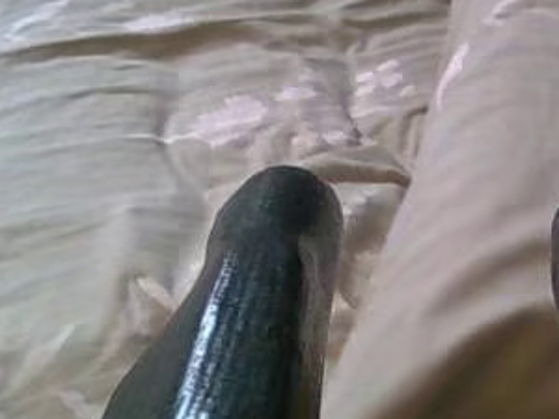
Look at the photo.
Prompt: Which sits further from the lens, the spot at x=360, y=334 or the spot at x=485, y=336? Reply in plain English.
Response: Between the spot at x=485, y=336 and the spot at x=360, y=334, the more distant from the lens is the spot at x=360, y=334.

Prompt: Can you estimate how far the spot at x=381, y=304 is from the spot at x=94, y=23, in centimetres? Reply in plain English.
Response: The straight-line distance between the spot at x=94, y=23 and the spot at x=381, y=304 is 46.1 cm.

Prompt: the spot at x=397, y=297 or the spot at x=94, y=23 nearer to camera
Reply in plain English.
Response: Between the spot at x=397, y=297 and the spot at x=94, y=23, the lens is nearest to the spot at x=397, y=297.

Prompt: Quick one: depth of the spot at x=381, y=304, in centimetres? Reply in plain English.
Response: The distance from the camera to the spot at x=381, y=304 is 31.6 cm.

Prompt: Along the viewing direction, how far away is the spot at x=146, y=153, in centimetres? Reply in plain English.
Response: The distance from the camera to the spot at x=146, y=153 comes out to 54.2 cm.

